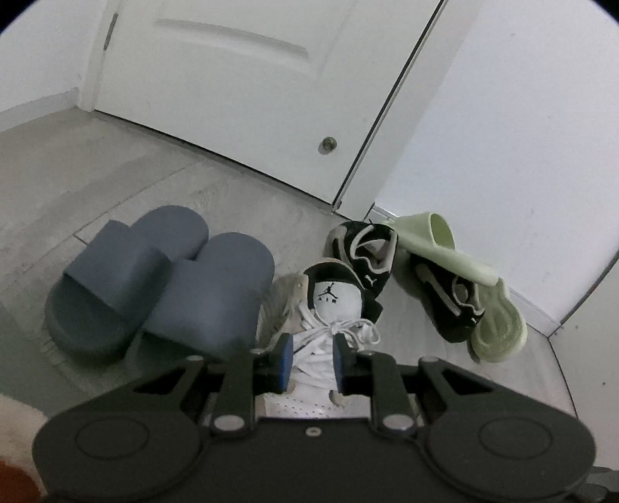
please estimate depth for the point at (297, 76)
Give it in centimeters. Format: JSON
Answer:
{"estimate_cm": 49.2}
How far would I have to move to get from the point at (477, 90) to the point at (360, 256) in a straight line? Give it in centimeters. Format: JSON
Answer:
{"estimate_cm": 42.6}
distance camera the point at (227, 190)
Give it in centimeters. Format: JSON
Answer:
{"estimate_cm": 53.5}
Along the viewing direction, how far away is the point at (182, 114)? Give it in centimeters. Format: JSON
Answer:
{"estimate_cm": 56.8}
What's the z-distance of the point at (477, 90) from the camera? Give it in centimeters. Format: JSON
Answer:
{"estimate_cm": 43.4}
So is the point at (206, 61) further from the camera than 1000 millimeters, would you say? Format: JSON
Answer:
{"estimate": false}
